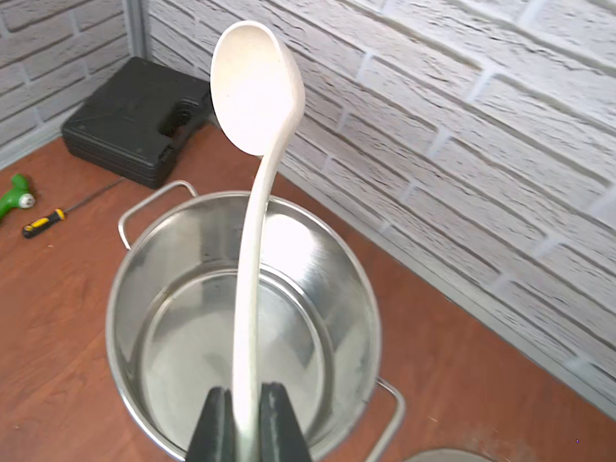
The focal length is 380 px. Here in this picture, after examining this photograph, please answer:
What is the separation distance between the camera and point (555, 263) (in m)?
0.572

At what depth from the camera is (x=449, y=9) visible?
429mm

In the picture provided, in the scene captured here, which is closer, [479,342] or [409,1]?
[409,1]

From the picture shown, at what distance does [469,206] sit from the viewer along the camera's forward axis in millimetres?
574

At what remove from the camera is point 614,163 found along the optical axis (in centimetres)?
46.6

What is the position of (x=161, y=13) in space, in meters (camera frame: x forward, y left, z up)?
(0.616, 0.263, 0.365)

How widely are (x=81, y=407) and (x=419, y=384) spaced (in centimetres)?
43.4

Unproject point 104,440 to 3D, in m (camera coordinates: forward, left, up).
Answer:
(0.424, 0.237, -0.225)

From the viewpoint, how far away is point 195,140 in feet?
2.299

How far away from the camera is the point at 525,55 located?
16.99 inches

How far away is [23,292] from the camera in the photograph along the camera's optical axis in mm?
479

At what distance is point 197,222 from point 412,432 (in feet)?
1.202

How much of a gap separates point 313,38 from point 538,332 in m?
0.536

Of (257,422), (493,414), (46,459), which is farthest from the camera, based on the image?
(493,414)

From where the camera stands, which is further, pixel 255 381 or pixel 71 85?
pixel 71 85

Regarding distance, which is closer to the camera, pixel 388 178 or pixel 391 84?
pixel 391 84

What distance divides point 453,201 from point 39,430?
0.600 metres

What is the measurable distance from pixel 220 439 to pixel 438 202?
1.837 ft

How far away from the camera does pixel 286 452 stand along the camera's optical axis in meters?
0.075

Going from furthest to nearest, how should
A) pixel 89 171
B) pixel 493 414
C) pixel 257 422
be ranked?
1. pixel 89 171
2. pixel 493 414
3. pixel 257 422

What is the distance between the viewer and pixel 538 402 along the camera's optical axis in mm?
590

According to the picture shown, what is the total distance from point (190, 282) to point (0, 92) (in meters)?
0.459

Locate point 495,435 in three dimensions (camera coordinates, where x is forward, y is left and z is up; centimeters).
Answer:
(54.8, -23.2, -24.1)
